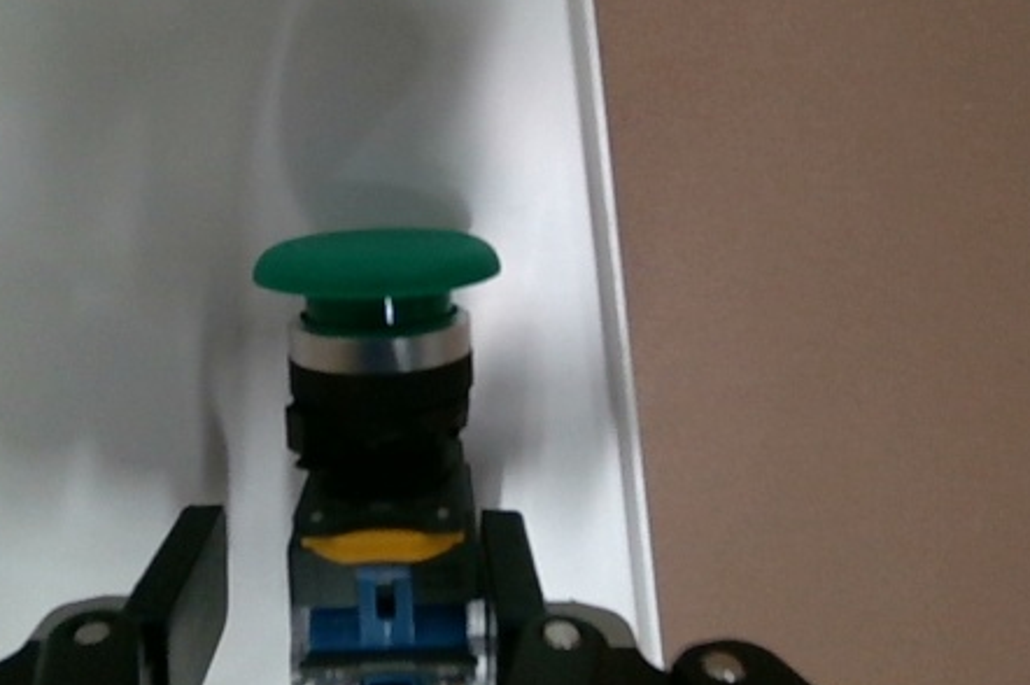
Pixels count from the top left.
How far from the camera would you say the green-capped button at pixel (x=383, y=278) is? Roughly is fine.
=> about 13 cm
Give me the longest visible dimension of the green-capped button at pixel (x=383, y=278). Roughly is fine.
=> about 3 cm
